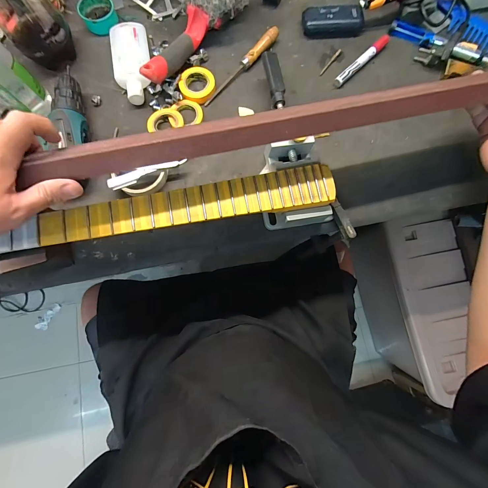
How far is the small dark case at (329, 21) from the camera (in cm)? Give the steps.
Opposite edges: (301, 23), (364, 20)
Real size parallel to the image plane ≈ 11.7 cm
Size in the image = √((364 − 301)² + (23 − 20)²) = 63 px
Focal length ≈ 250 px
Distance from the camera = focal length × real size / size in the image = 250 × 11.7 / 63 = 46.4 cm
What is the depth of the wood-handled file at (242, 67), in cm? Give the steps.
Opposite edges: (278, 27), (208, 105)
Real size parallel to the image plane ≈ 18.5 cm
Size in the image = √((278 − 208)² + (105 − 27)²) = 105 px
Distance from the camera = focal length × real size / size in the image = 250 × 18.5 / 105 = 44.0 cm
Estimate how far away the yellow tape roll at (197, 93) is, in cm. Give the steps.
Opposite edges: (201, 66), (201, 105)
Real size parallel to the image plane ≈ 6.6 cm
Size in the image = 105 − 66 = 39 px
Distance from the camera = focal length × real size / size in the image = 250 × 6.6 / 39 = 42.3 cm
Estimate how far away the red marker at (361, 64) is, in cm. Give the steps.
Opposite edges: (334, 86), (389, 36)
Real size parallel to the image plane ≈ 13.4 cm
Size in the image = √((389 − 334)² + (86 − 36)²) = 74 px
Distance from the camera = focal length × real size / size in the image = 250 × 13.4 / 74 = 45.3 cm
